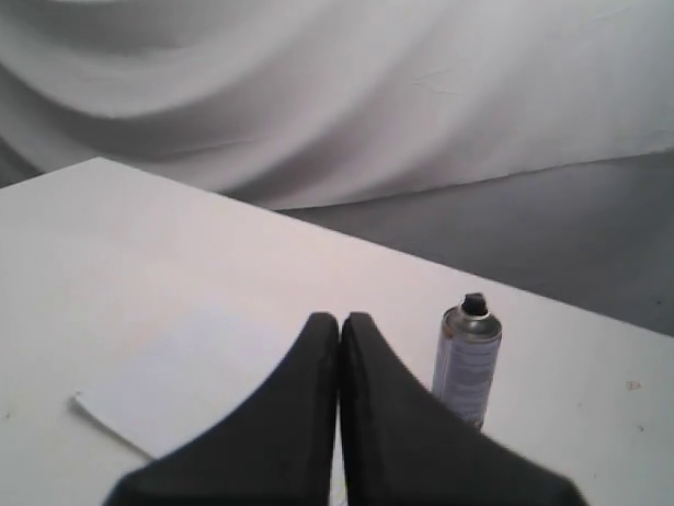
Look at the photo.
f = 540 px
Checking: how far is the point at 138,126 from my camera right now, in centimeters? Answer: 143.9cm
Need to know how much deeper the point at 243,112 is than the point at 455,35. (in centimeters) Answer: 30.4cm
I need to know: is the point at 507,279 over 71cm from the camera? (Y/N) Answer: Y
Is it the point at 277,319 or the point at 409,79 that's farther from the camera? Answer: the point at 409,79
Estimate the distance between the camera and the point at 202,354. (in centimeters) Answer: 68.3cm
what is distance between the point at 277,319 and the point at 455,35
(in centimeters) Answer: 60.8cm
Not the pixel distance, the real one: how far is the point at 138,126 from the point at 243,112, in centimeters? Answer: 35.3cm
